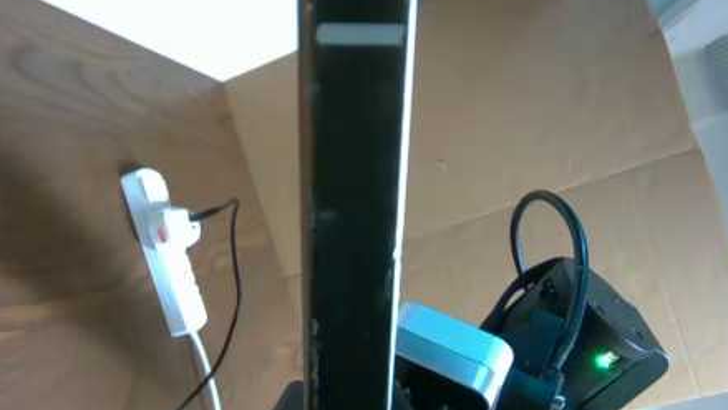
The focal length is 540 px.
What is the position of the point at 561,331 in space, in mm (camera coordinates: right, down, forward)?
(91, 58, 249)

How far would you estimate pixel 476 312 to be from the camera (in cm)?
99.7

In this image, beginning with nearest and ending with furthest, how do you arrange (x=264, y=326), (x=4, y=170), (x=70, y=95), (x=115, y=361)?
(x=4, y=170) → (x=115, y=361) → (x=70, y=95) → (x=264, y=326)

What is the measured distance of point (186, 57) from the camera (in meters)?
0.92

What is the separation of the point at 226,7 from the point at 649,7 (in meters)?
0.69

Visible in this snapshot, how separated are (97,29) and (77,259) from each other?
34.0cm

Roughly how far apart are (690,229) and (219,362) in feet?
2.59

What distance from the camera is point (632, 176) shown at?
0.93 metres

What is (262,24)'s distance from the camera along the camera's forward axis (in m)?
0.91

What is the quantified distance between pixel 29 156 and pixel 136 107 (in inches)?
9.63

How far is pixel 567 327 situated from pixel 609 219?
77.4 centimetres

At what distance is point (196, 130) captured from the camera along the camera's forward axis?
90.0 cm

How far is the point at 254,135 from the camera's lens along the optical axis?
1.08 meters

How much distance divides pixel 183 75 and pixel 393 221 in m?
0.94

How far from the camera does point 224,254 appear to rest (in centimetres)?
85.4

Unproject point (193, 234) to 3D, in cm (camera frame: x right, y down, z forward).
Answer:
(-20.8, 3.6, 64.9)

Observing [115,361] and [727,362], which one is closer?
[115,361]

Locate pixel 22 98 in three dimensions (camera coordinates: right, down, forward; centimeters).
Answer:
(-33.9, -10.5, 52.3)

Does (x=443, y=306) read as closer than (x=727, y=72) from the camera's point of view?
Yes

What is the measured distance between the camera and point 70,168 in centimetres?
56.1

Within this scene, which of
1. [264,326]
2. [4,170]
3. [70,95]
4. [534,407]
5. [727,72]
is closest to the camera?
[534,407]

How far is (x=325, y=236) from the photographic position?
0.06 metres

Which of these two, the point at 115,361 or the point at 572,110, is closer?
the point at 115,361
